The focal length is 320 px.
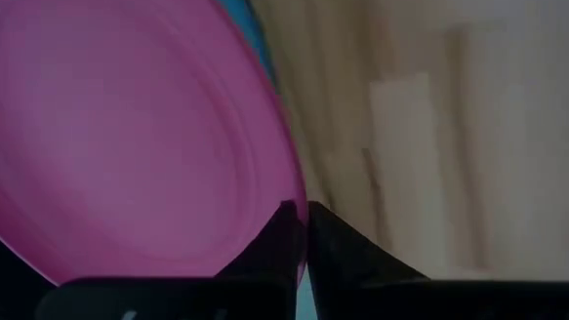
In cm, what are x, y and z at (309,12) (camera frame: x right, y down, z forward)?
(1.7, -10.0, 21.5)

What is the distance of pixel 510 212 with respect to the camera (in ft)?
0.75

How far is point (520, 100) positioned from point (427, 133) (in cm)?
5.6

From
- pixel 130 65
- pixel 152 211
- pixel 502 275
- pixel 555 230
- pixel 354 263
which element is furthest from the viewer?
pixel 502 275

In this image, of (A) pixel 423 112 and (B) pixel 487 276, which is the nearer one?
(A) pixel 423 112

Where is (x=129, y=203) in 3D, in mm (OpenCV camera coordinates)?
(-83, 23, 167)

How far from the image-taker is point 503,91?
19.9cm

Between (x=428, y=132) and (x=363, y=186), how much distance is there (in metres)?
0.07

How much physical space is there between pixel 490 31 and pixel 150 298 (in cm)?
22.5

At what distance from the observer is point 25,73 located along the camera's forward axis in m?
0.15

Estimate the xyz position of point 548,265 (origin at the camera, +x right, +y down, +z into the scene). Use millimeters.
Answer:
(198, 79, 237)

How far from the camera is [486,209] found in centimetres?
23.4

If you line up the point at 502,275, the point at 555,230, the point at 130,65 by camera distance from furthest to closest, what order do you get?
the point at 502,275, the point at 555,230, the point at 130,65

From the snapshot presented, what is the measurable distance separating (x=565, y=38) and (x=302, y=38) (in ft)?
0.50

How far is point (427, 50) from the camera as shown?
0.20 m

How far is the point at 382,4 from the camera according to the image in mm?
200

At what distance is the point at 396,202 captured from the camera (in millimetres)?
254

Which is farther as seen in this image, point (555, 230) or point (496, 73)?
point (555, 230)

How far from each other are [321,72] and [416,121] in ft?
0.25

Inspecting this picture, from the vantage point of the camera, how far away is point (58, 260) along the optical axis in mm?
183

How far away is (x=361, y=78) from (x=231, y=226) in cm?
13.8

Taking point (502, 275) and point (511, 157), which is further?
point (502, 275)

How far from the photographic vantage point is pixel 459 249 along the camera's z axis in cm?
25.5
